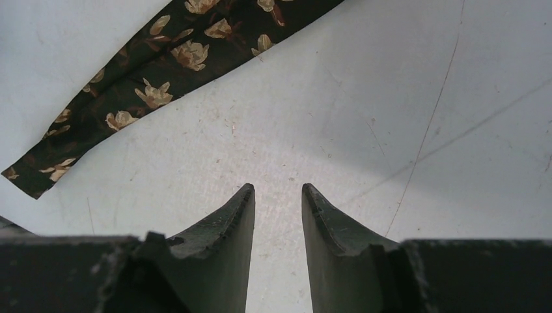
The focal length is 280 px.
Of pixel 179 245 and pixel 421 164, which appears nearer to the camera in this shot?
pixel 179 245

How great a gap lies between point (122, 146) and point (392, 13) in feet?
0.769

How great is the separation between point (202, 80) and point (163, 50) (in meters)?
0.041

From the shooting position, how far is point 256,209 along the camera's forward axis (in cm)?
22.0

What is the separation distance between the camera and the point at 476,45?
16.0cm

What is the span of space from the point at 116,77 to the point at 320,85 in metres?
0.162

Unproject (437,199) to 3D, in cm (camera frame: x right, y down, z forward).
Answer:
(10.4, 2.8, 18.1)

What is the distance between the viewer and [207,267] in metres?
0.063

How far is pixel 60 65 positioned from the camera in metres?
0.250

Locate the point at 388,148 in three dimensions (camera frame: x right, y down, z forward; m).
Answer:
(0.072, -0.006, 0.184)

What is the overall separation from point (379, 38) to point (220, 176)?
0.150 m

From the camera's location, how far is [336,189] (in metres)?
0.199

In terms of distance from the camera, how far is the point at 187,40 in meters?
0.200

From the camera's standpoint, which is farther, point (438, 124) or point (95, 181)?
point (95, 181)

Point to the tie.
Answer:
(163, 78)

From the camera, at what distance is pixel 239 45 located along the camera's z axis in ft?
0.617

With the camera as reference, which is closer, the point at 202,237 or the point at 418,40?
the point at 202,237

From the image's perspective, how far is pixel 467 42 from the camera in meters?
0.161
